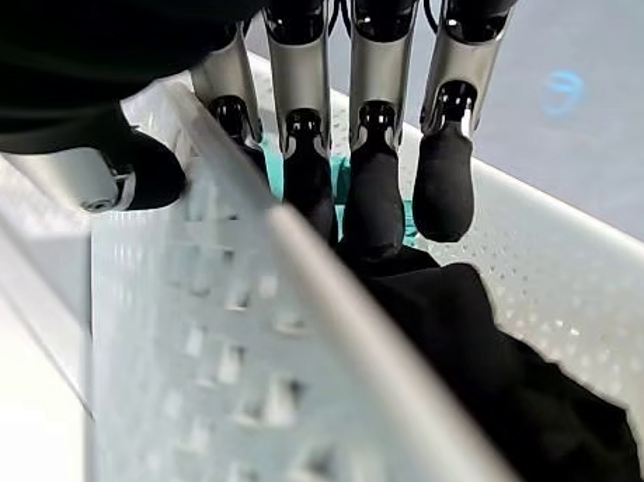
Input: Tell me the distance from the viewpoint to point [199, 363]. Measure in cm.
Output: 13.6 cm
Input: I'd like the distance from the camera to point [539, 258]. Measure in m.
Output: 0.305 m
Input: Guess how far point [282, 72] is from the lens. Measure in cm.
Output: 12.1 cm
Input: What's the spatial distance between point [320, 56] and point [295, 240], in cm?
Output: 5.5 cm
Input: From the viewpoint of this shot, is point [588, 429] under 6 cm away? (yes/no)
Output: No
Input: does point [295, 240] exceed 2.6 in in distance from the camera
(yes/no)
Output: Yes
